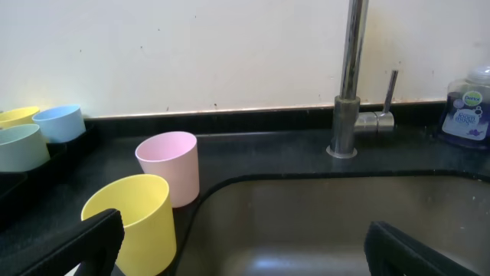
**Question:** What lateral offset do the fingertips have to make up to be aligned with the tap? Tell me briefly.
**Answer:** Around 0.162 metres right.

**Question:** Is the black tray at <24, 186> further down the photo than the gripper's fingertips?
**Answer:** No.

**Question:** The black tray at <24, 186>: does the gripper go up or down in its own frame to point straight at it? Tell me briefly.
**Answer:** Go down.

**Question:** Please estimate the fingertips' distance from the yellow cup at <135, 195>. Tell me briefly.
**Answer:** roughly 0.209 metres

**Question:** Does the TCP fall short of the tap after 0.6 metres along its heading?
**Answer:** no

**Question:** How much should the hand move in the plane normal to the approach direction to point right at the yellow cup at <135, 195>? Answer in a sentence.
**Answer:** It's 0.120 metres left and 0.103 metres down in the gripper's frame.

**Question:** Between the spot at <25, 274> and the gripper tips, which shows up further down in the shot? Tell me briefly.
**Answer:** In the shot, the spot at <25, 274> appears further down.

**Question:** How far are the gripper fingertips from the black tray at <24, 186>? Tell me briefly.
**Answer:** 0.401 metres away.

